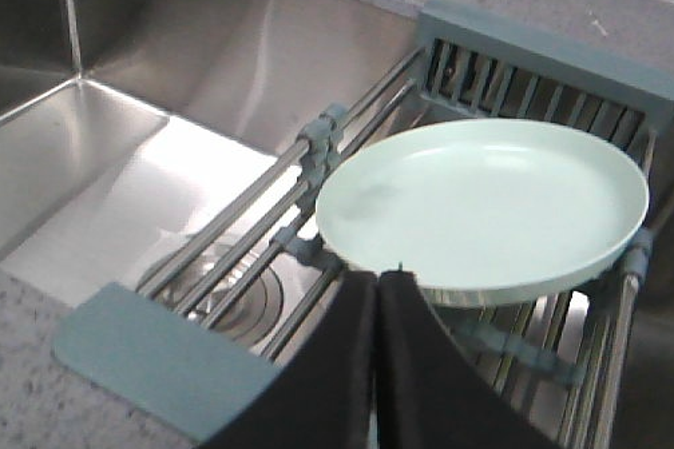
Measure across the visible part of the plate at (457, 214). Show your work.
True span ~ 17.4 cm
Edge pixels: (317, 224), (647, 201)
Apparent span = sqrt((647 - 317)**2 + (224 - 201)**2) = 331 px
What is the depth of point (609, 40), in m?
0.50
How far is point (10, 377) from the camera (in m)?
0.22
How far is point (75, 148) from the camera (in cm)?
61.5
